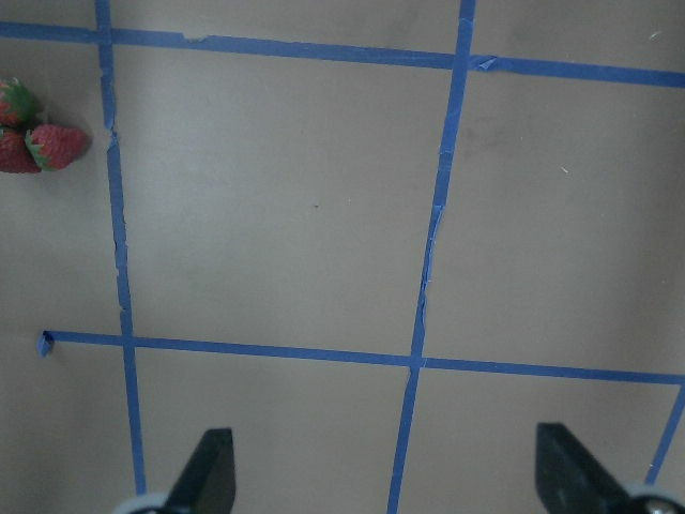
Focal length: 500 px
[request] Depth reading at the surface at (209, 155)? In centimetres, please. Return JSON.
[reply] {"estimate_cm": 36.5}
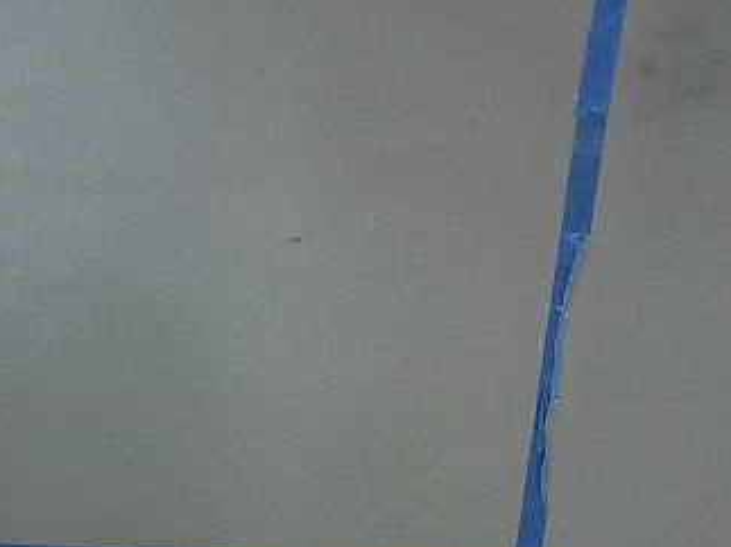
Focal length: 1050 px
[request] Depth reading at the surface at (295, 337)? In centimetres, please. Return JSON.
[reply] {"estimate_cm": 36.3}
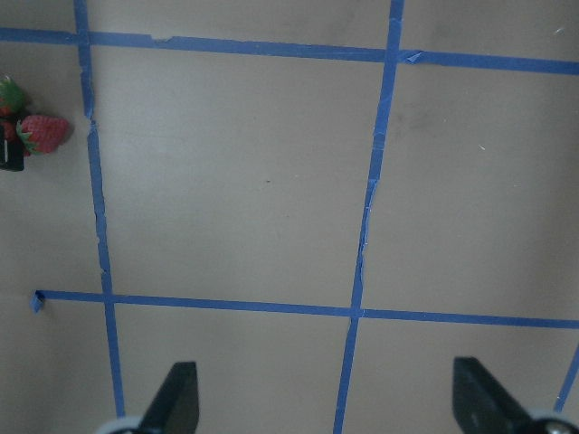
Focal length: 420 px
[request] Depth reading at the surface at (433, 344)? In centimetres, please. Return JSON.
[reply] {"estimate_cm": 43.0}
